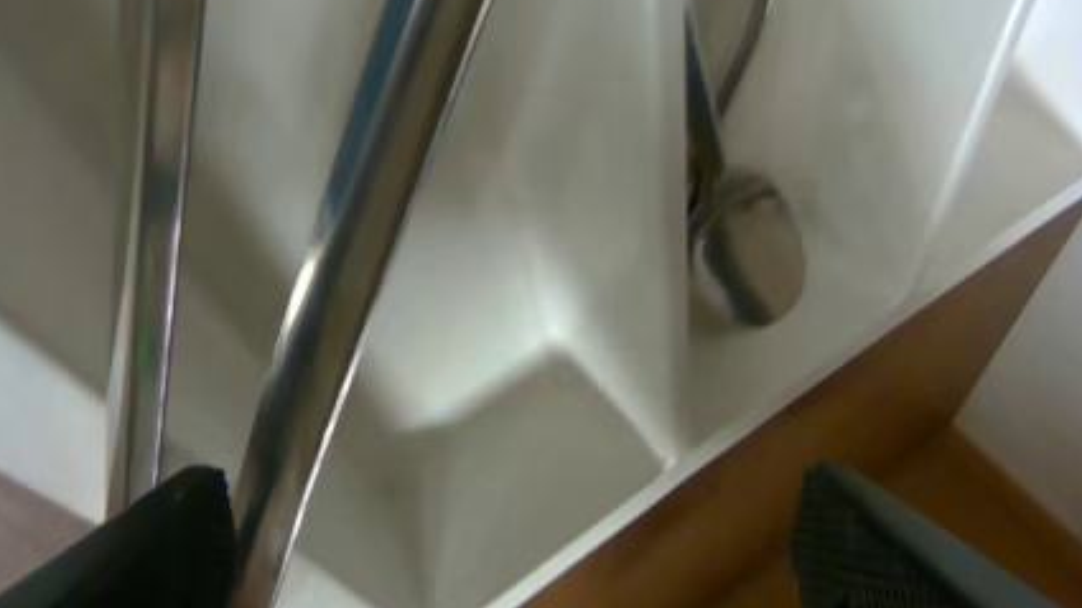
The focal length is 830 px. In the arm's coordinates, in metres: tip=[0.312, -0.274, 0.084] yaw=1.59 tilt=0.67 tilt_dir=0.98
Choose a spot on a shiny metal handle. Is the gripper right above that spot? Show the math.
Shiny metal handle: pixel (395, 113)
Going straight down, the gripper lands at: (241, 91)
Error right in the image ≈ 0.007 m
Error up in the image ≈ 0.032 m, ignoring height (the point only appears below the landing spot because of the viewpoint)
Image right, in the arm's axes = (cos(yaw), sin(yaw)) = (cos(1.59), sin(1.59)) = (-0.019, 1.000)
Image up, in the arm's axes = (-sin(yaw), cos(yaw)) = (-1.000, -0.019)
Move = error right · image right + error up · image up = 0.007 · (-0.019, 1.000) + 0.032 · (-1.000, -0.019) = (-0.032, 0.006) m
Goal = tip + move = (0.312, -0.274) + (-0.032, 0.006) = (0.280, -0.268) m
Length of the move = √((-0.032)² + 0.006²) = 0.033 m
Lined up (within 0.02 m)? 0.033 ≥ 0.02, so no
